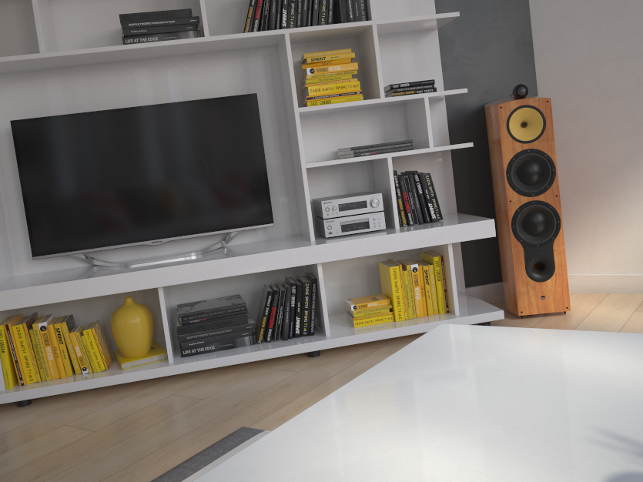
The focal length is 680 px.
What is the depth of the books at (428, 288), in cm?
325.4
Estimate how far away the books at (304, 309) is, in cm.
316.7
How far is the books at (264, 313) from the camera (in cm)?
313.8
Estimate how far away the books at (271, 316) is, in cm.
314.7
